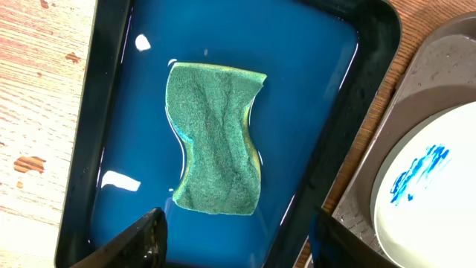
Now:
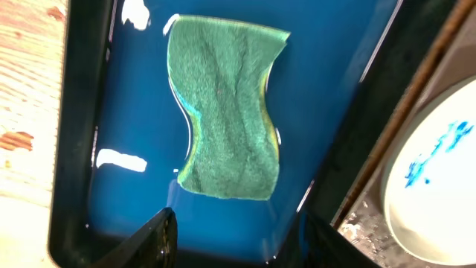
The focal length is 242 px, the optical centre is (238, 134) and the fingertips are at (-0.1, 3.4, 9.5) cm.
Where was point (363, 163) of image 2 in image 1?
[332, 182]
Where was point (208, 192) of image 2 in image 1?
[199, 208]
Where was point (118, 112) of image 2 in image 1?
[122, 139]
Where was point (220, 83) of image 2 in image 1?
[209, 116]
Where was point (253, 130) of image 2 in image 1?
[237, 155]
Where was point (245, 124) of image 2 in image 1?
[230, 149]
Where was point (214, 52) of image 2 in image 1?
[204, 92]
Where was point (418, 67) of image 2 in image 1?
[371, 104]
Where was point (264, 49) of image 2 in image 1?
[245, 89]
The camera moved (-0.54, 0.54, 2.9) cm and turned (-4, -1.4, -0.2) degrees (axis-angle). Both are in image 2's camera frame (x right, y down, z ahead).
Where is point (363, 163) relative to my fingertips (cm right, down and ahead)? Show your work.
Same point in image 1: (332, 182)
Lens distortion: small
Without the rotation = (332, 182) rotated by (4, 1.4, 0.2) degrees = (338, 165)
Disparity in x = 338 - 363 = -25 px
Pixels from centre = 338 - 238 = 100 px
Depth = (focal length · move right - pixels from centre · move ahead) / disparity = (242 · (-0.54) - 100 · 2.9) / (-25) = (-130.68 - 290) / (-25) = -420.68 / (-25) = 16.8 cm
Right of the camera = (x - centre x) · depth / focal length = (363 - 238) · 16.8 / 242 = 8.7 cm
Down from the camera = (y - centre y) · depth / focal length = (163 - 134) · 16.8 / 242 = 2.0 cm
From the fingertips = (right, down, depth) - fingertips = (8.7, 2.0, 16.8) - (-0.1, 3.4, 9.5) = (8.8, -1.4, 7.3) cm
Would the fingertips close on that exact spot? no
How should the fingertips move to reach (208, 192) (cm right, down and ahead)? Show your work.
Same point in image 1: (199, 208)
Lens distortion: small
Without the rotation = (199, 208) rotated by (4, 1.4, 0.2) degrees = (205, 190)
Disparity in x = 205 - 208 = -3 px, too small to triangulate
Estimated depth ≈ 17.2 cm
Right of the camera = (x - centre x) · depth / focal length = (208 - 238) · 17.2 / 242 = -2.1 cm
Down from the camera = (y - centre y) · depth / focal length = (192 - 134) · 17.2 / 242 = 4.1 cm
From the fingertips = (right, down, depth) - fingertips = (-2.1, 4.1, 17.2) - (-0.1, 3.4, 9.5) = (-2.0, 0.7, 7.7) cm
Would the fingertips close on that exact spot? no
